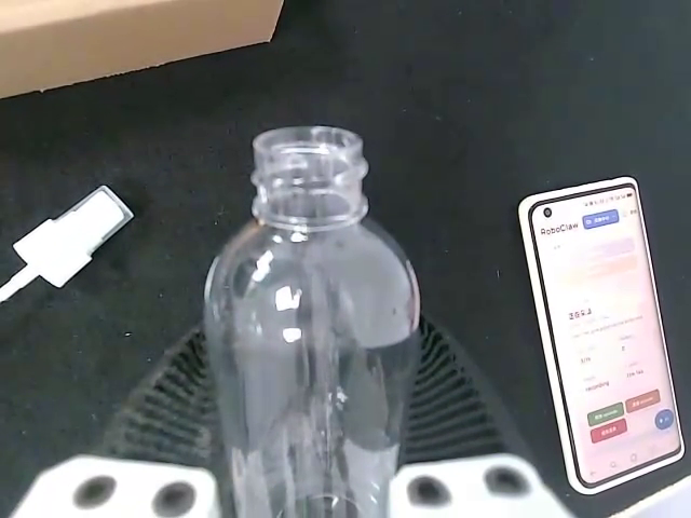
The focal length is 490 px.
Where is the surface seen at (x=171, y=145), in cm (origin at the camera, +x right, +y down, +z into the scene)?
(-8.2, -5.1, 21.8)

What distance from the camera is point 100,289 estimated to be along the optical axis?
0.21 metres

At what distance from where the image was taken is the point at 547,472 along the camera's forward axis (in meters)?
0.26

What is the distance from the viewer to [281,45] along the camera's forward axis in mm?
236

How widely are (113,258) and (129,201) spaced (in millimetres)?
26

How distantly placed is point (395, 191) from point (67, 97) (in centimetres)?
15.2

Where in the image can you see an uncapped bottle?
[312, 313]

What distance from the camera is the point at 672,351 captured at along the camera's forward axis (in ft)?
0.92

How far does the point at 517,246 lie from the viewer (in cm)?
26.1

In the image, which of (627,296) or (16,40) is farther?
(627,296)

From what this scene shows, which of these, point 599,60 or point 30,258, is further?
point 599,60

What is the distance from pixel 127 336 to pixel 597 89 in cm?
27.6

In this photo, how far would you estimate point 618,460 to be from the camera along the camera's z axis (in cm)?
27.1

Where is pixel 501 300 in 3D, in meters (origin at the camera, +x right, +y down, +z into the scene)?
(0.077, 0.022, 0.257)

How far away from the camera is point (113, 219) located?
209 mm

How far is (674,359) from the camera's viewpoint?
0.28 metres

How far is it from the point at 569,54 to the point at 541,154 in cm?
6.2
